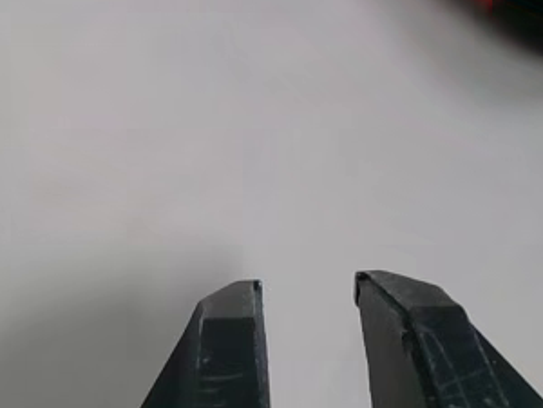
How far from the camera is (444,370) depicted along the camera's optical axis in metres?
0.07

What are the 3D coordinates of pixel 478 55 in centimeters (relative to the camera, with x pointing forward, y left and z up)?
(18.9, -5.5, 3.9)

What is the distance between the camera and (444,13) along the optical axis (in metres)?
0.19

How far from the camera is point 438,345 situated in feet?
0.24

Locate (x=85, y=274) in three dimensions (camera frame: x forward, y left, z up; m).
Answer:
(0.134, 0.035, -0.014)

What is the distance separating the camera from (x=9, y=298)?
0.13m

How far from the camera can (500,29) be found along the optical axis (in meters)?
0.19

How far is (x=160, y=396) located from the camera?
0.07 m

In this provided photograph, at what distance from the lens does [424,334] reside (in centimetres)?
7.6

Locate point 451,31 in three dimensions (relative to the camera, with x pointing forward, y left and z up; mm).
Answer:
(190, -48, 45)

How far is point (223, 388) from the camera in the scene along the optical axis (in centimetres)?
6.9

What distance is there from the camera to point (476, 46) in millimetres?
190
